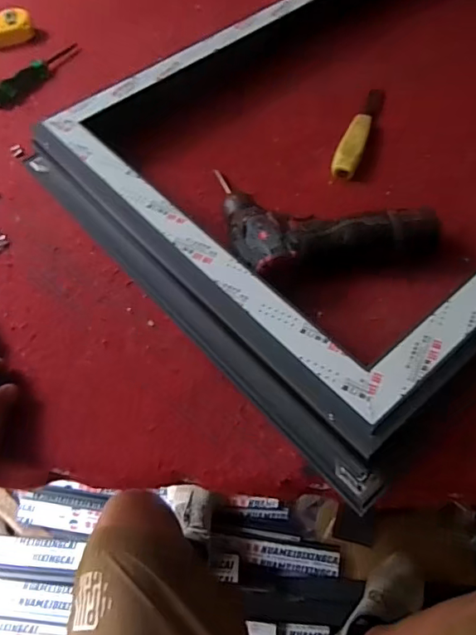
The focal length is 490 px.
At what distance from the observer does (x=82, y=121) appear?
1.949 feet

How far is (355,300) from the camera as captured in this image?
0.512 m

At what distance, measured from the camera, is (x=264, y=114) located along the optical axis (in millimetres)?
672

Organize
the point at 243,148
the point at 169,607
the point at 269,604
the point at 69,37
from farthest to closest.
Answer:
the point at 269,604
the point at 69,37
the point at 243,148
the point at 169,607

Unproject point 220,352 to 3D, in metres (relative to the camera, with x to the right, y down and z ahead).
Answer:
(-0.017, 0.033, 0.462)

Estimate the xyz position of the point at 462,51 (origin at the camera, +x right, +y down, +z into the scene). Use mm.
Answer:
(328, -389, 739)

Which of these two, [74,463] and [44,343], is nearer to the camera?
[74,463]

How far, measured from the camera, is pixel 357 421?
378 millimetres

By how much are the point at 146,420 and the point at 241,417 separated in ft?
0.283

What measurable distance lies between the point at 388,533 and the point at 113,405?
908 mm

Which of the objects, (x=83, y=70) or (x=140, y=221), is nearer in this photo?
(x=140, y=221)

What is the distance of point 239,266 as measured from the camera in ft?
1.514

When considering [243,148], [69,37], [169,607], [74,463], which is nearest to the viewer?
[74,463]

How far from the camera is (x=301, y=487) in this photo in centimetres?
42.3

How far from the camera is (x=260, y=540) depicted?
109.0cm

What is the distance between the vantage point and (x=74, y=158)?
559 millimetres

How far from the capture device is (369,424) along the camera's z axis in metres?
0.373

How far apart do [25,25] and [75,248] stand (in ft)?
1.650

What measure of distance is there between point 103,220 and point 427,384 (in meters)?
0.374

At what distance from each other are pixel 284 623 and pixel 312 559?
0.451 feet

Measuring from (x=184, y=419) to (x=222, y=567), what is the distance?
0.761 metres

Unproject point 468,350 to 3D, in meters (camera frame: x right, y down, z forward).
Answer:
(0.189, 0.027, 0.410)
